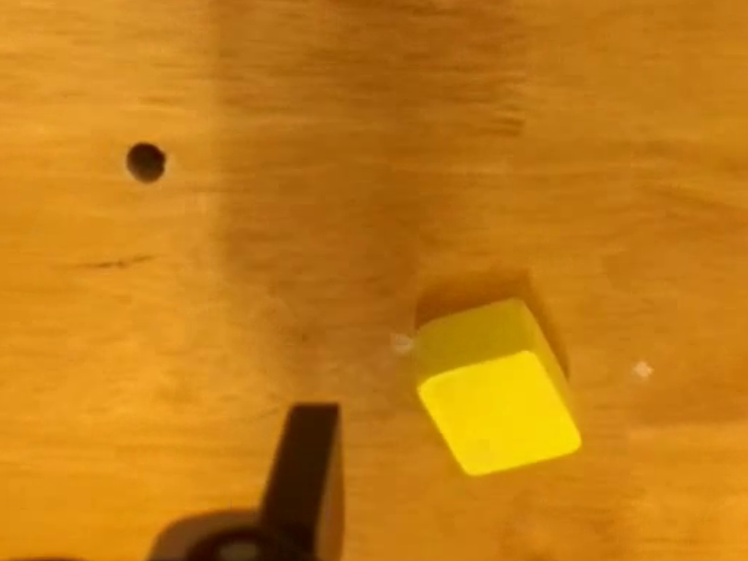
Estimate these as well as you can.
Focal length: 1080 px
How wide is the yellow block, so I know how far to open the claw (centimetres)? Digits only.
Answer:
3.3
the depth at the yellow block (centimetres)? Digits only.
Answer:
24.8
